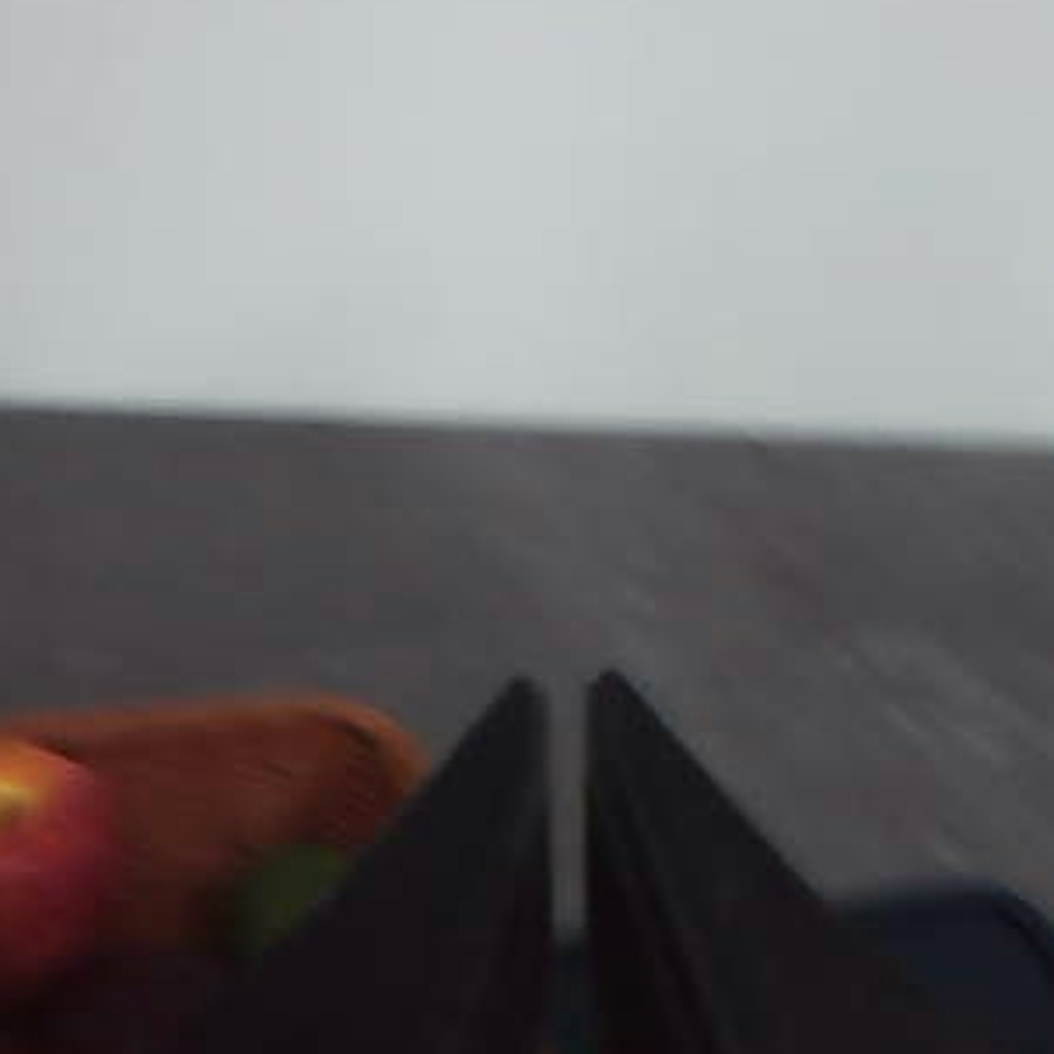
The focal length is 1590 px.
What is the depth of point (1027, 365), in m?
1.05
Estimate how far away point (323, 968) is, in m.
0.08
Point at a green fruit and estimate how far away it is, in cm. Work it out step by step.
Location: (288, 880)
Opposite edges: (233, 936), (319, 849)
Size in pixels = sqrt((319 - 233)**2 + (936 - 849)**2) = 122 px
Actual size ~ 3.6 cm
Distance from the camera = focal length * actual size / size in pixels = 1590 * 3.6 / 122 = 46.9 cm
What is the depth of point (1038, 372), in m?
1.05
